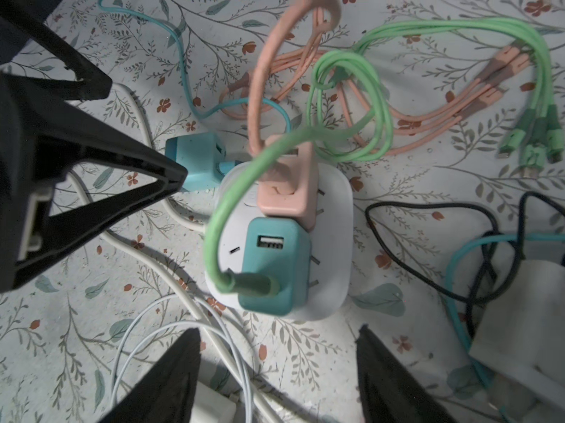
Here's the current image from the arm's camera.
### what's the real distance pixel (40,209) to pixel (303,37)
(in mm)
241

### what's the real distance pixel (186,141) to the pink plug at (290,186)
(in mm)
130

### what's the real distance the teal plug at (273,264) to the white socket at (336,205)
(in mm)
67

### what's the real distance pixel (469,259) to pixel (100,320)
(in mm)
288

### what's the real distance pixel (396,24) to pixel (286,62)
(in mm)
99

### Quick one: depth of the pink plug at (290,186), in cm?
10.6

